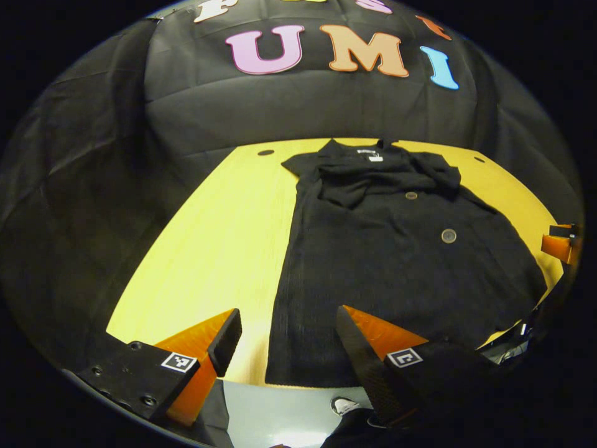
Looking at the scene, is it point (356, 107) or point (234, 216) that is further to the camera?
point (356, 107)

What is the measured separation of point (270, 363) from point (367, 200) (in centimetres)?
28.1

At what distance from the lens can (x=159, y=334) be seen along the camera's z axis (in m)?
0.139

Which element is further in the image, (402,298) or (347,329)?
(402,298)

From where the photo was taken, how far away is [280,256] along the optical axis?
0.229 meters

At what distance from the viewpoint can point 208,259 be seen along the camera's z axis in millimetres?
230

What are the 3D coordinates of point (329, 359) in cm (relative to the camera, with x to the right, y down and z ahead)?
(2.7, 12.3, 12.1)

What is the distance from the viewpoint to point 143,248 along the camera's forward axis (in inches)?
20.73

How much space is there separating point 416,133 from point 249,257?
34.02 inches

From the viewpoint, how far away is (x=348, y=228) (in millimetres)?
245

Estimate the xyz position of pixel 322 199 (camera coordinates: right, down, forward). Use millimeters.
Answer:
(36, -41, 290)

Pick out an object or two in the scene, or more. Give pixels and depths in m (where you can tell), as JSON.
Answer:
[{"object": "yellow wooden table", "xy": [216, 248], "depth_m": 0.246}, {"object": "small white label", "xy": [375, 158]}]

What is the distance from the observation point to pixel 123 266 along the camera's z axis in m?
0.408

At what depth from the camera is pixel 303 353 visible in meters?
0.129

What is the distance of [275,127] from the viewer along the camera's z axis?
2.210 ft

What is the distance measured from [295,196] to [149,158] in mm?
730

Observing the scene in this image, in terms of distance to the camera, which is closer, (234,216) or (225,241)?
(225,241)

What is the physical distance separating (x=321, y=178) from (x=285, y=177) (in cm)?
10.4
